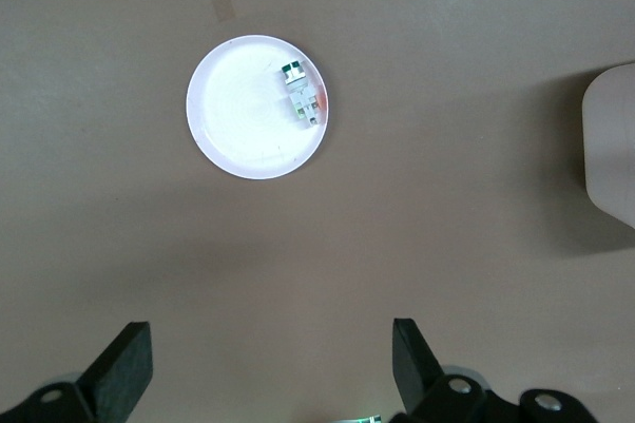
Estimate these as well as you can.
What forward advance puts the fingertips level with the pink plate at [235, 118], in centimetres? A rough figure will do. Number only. 39
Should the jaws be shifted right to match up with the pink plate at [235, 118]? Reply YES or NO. NO.
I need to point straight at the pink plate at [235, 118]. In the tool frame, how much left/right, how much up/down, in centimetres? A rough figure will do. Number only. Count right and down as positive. -8, -10
